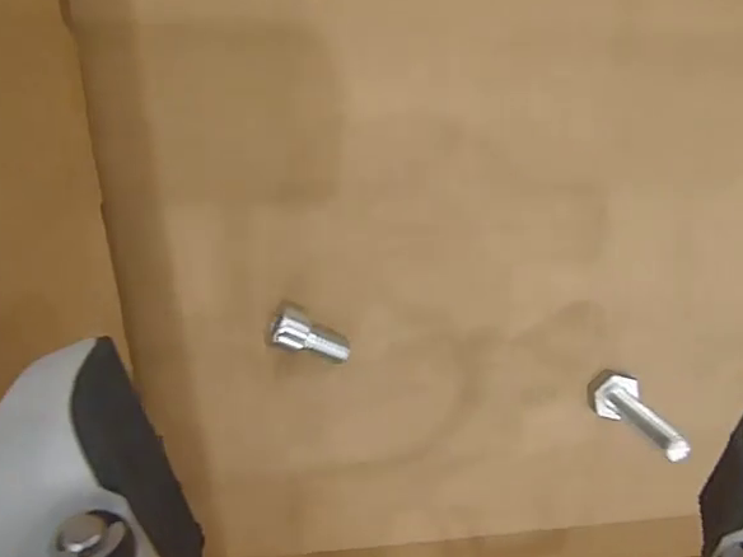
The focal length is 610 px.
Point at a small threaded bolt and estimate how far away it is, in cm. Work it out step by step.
Pixel: (293, 332)
Opposite edges: (270, 322), (348, 343)
Apparent size = sqrt((348 - 270)^2 + (343 - 322)^2) = 81 px
True size ≈ 2.2 cm
Depth = focal length * true size / apparent size = 610 * 2.2 / 81 = 16.6 cm
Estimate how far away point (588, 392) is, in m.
0.191
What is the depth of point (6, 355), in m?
0.121
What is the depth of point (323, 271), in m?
0.164
